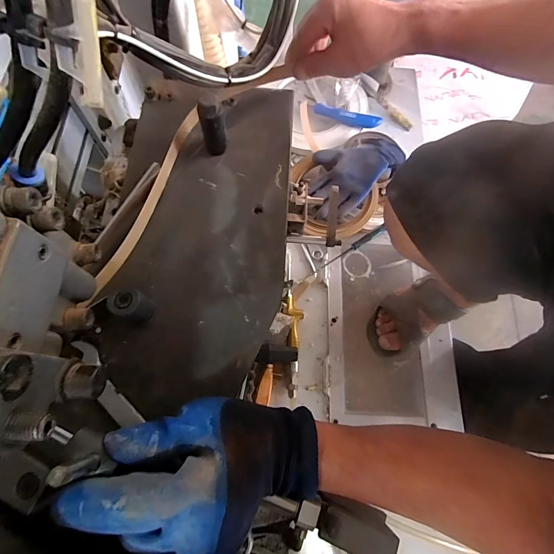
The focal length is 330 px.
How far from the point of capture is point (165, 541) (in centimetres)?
17.8

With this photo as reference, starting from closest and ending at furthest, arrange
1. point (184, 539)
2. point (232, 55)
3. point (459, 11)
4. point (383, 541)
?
point (184, 539) → point (383, 541) → point (459, 11) → point (232, 55)

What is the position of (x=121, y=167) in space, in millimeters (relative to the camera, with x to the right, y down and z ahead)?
(-188, -132, 396)

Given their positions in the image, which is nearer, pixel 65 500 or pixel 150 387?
pixel 65 500

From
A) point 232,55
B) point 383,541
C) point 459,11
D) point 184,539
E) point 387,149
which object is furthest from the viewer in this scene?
point 387,149

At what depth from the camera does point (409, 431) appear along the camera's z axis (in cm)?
27.8

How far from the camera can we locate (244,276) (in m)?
0.307

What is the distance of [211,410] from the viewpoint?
22.5 cm

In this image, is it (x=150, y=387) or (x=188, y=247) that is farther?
(x=188, y=247)

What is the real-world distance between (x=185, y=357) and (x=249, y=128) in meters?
0.251

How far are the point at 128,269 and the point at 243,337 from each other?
0.395 ft

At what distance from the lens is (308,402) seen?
22.03 inches

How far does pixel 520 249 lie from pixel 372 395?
41.2 centimetres

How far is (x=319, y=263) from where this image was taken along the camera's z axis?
0.647 meters

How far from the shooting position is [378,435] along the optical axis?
10.48 inches

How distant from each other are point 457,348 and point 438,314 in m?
0.103

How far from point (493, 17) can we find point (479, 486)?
39.1cm

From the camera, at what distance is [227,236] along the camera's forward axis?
1.041 ft

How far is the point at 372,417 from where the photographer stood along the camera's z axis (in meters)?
0.561

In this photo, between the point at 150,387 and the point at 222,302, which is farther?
the point at 222,302

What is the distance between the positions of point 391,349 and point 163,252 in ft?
1.420

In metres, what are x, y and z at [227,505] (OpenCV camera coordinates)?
(-0.027, 0.127, 0.183)

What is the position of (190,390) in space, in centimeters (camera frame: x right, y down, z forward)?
(-7.1, 9.3, 26.8)
